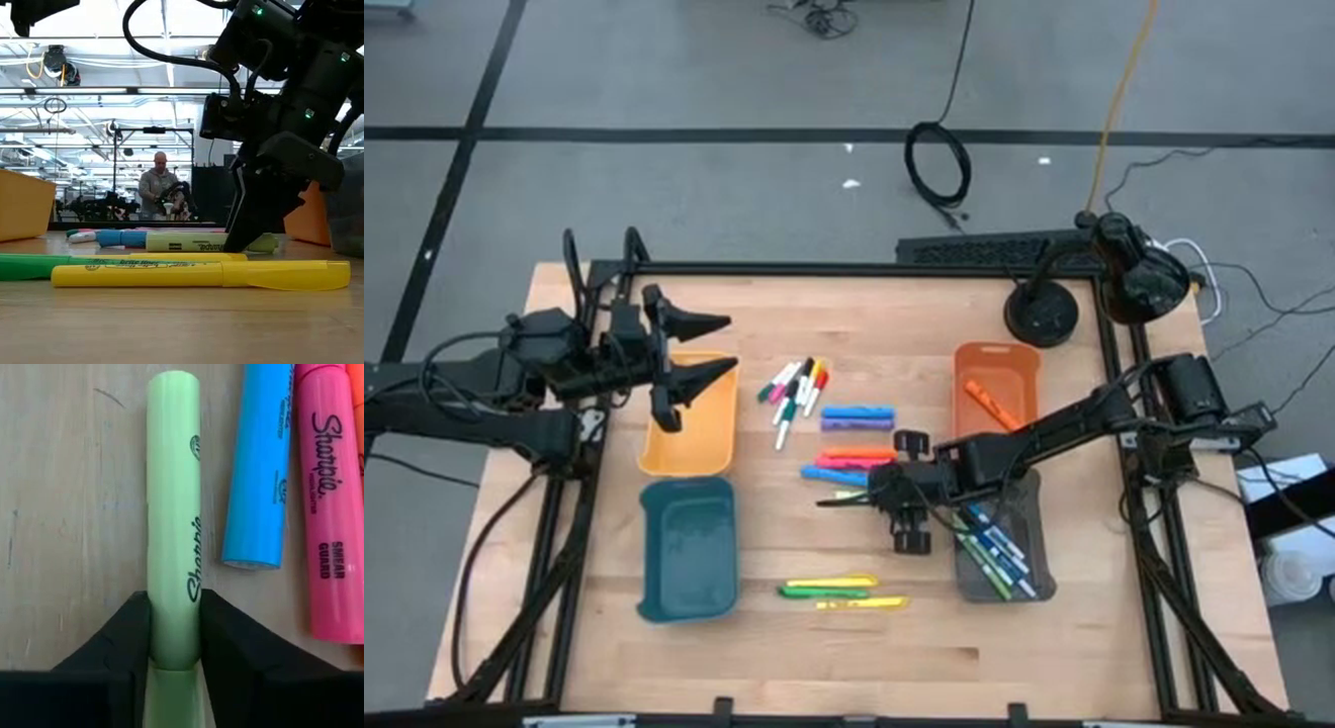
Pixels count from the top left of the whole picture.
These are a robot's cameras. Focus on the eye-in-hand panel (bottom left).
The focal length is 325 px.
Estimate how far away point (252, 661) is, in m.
0.061
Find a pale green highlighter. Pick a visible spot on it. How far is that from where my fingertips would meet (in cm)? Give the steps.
Where the fingertips would meet: pixel (168, 602), depth ≈ 10.9 cm
Pale green highlighter: pixel (173, 505), depth ≈ 9.4 cm
Ahead = object depth - fingertip depth = 9.4 - 10.9 = -1.5 cm
Right of the fingertips ≈ 0.0 cm
Down from the fingertips ≈ -3.1 cm
Straight-line distance = √(ahead² + right² + down²) = √((-1.5)² + 0.0² + (-3.1)²) = 3.4 cm
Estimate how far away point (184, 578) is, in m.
0.091
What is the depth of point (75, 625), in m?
0.102
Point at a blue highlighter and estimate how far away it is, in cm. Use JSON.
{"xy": [263, 465], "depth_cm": 9.6}
